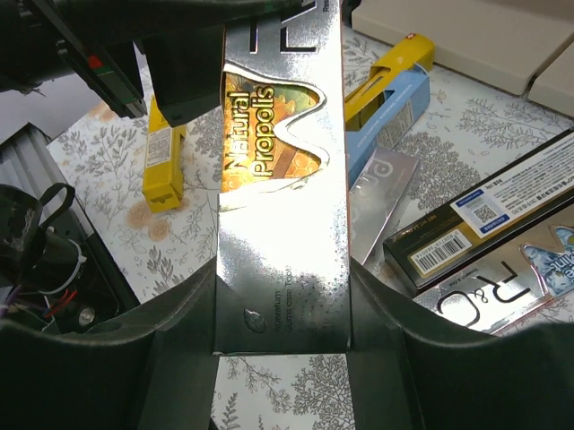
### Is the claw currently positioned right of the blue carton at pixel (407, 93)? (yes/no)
no

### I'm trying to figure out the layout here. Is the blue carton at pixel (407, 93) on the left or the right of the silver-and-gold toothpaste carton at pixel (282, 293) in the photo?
right

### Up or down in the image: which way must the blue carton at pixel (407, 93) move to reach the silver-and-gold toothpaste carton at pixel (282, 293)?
down

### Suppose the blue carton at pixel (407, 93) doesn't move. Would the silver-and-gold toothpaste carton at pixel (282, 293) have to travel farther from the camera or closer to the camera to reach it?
farther

